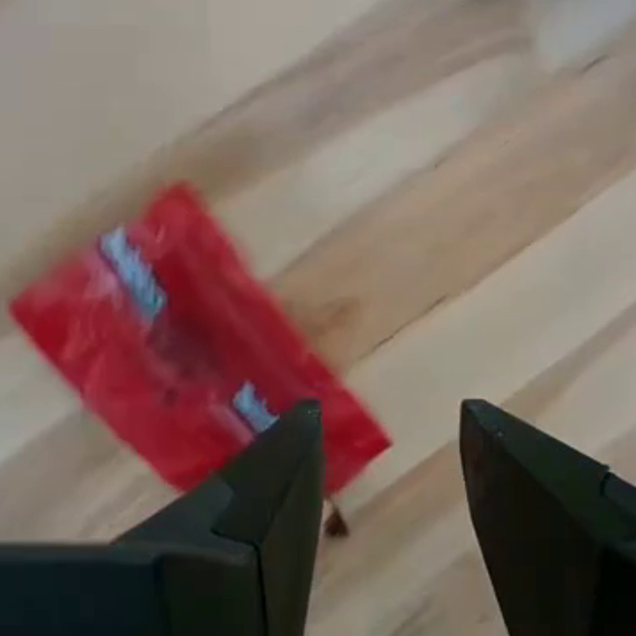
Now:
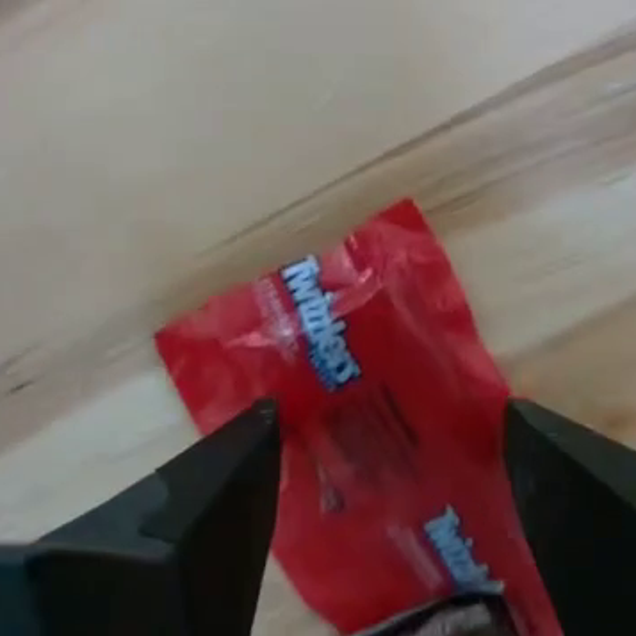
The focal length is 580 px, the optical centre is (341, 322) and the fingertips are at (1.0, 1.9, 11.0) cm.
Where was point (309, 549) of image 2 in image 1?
[157, 433]
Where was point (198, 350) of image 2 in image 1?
[48, 308]
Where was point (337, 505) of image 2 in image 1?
[169, 399]
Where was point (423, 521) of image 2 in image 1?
[231, 396]
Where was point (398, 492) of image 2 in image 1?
[210, 380]
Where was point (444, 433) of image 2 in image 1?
[233, 334]
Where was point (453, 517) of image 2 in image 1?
[250, 386]
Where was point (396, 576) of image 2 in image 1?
[217, 441]
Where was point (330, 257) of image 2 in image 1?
[134, 224]
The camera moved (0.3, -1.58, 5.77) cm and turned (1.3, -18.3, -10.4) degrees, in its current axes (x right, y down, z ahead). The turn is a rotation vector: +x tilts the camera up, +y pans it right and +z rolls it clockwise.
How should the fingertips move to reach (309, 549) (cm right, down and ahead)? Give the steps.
Match in image 1: (157, 433)
Lens distortion: small
With the camera's turn undone = (157, 433) rotated by (-1.3, 18.3, 10.4) degrees = (330, 424)
Disparity in y = 424 - 549 = -125 px
Pixels from centre = 424 - 322 = 102 px
Depth = (focal length * move down - pixels from centre * move ahead) / disparity = (580 * (-1.58) - 102 * 5.77) / (-125) = (-916.4 - 588.54) / (-125) = -1504.94 / (-125) = 12.0 cm
Right of the camera = (x - centre x) * depth / focal length = (309 - 341) * 12.0 / 580 = -0.7 cm
Down from the camera = (y - centre y) * depth / focal length = (549 - 322) * 12.0 / 580 = 4.7 cm
Offset = (right, down, depth) - fingertips = (-0.7, 4.7, 12.0) - (1.0, 1.9, 11.0) = (-1.7, 2.8, 1.0) cm
Is that point where the fingertips would close? no
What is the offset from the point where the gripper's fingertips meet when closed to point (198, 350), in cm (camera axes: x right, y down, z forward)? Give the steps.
Match in image 1: (48, 308)
Lens distortion: small
With the camera's turn undone = (48, 308) rotated by (-1.3, 18.3, 10.4) degrees = (259, 290)
Disparity in x = 259 - 198 = 61 px
Pixels from centre = 259 - 341 = -82 px
Depth = (focal length * move right - pixels from centre * move ahead) / disparity = (580 * 0.3 - (-82) * 5.77) / 61 = (174 - (-473.14)) / 61 = 647.14 / 61 = 10.6 cm
Right of the camera = (x - centre x) * depth / focal length = (198 - 341) * 10.6 / 580 = -2.6 cm
Down from the camera = (y - centre y) * depth / focal length = (350 - 322) * 10.6 / 580 = 0.5 cm
Offset = (right, down, depth) - fingertips = (-2.6, 0.5, 10.6) - (1.0, 1.9, 11.0) = (-3.6, -1.4, -0.4) cm
Is that point where the fingertips would close? maybe
